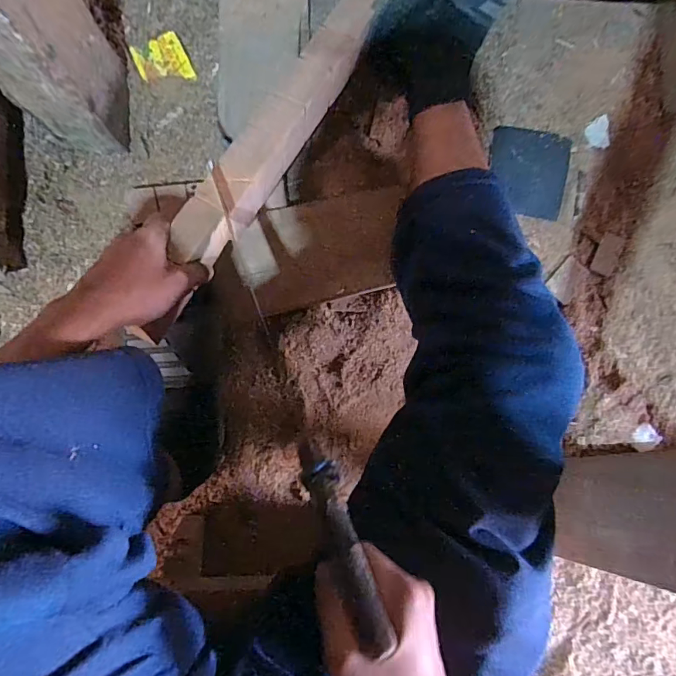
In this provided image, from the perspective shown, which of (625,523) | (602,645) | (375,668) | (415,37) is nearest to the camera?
(375,668)

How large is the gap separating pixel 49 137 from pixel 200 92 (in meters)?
0.182

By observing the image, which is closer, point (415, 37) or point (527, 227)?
point (415, 37)

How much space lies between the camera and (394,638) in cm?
25.6

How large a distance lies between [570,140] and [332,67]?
1.128 ft

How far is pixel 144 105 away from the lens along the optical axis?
56.5 cm

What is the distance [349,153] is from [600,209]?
1.158ft

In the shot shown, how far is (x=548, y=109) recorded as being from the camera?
0.621 meters

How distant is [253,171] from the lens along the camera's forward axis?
44.7 centimetres

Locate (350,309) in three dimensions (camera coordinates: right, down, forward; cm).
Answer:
(1.6, -3.6, 59.8)

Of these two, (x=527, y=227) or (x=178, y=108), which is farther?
(x=527, y=227)

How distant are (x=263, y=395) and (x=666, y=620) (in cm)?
63.1

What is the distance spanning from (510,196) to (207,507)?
57.6cm

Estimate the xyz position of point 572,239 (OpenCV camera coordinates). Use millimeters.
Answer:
(324, -136, 637)

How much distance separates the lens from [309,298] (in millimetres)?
561

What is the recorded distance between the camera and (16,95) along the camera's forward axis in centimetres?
45.6

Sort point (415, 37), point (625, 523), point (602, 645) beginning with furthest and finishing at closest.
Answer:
point (602, 645), point (415, 37), point (625, 523)

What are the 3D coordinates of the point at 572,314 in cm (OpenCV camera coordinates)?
(32.1, -3.1, 62.7)

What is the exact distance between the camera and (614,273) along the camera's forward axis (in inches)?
25.23

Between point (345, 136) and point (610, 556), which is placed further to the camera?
point (345, 136)

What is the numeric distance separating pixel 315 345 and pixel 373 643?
0.381 meters

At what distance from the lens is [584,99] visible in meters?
0.620

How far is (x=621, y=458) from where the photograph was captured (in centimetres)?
40.8
